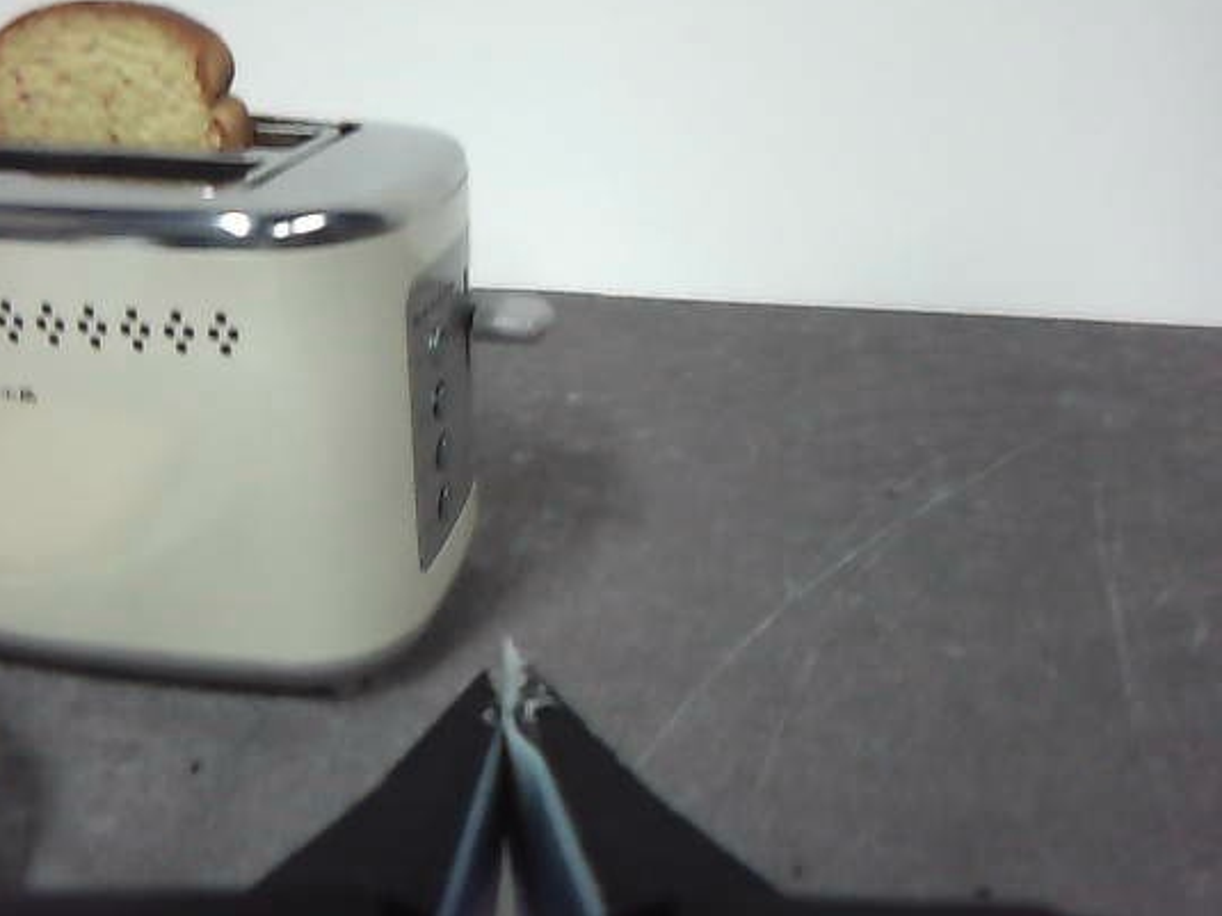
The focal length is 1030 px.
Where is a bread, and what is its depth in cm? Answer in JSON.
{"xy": [76, 71], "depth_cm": 37.1}
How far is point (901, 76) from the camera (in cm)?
67.9
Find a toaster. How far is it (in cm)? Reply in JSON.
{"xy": [113, 407], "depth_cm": 31.8}
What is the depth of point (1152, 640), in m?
0.412
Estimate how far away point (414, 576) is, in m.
0.372
